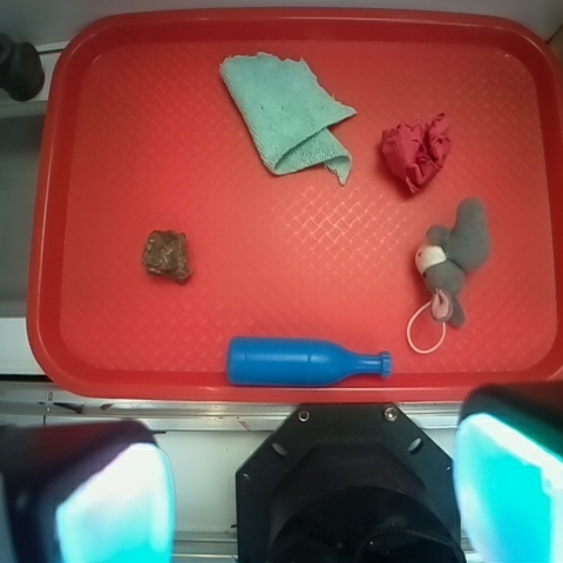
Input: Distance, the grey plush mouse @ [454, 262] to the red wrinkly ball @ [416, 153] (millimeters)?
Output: roughly 81 mm
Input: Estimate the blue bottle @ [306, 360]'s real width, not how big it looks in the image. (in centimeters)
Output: roughly 3.2 cm
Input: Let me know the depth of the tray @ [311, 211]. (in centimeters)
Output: roughly 29.5 cm
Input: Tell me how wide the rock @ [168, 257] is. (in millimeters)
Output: roughly 31 mm
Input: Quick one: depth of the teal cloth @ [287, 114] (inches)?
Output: roughly 11.5 in
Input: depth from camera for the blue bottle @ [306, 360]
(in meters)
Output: roughly 0.259 m
